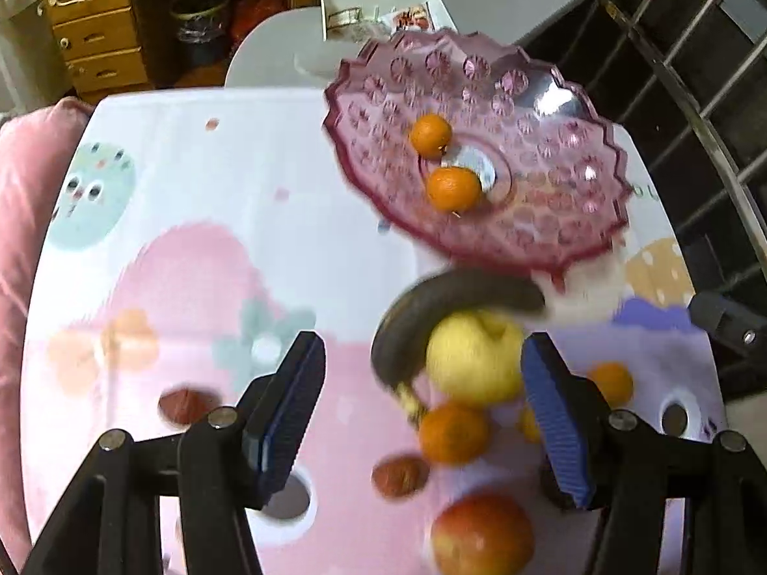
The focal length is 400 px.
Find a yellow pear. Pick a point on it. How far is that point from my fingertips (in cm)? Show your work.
Where the fingertips would meet: pixel (417, 344), depth ≈ 13.1 cm
Yellow pear: pixel (476, 355), depth ≈ 23.3 cm
Ahead = object depth - fingertip depth = 23.3 - 13.1 = 10.2 cm
Right of the fingertips ≈ 3.5 cm
Down from the fingertips ≈ 3.5 cm
Straight-line distance = √(ahead² + right² + down²) = √(10.2² + 3.5² + 3.5²) = 11.3 cm
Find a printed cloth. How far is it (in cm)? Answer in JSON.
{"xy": [174, 202], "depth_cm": 29.6}
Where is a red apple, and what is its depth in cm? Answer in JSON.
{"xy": [481, 540], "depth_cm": 18.0}
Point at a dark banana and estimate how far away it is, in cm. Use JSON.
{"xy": [460, 296], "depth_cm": 25.7}
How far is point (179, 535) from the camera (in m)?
0.18
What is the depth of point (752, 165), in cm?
39.2
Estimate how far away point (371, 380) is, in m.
0.27
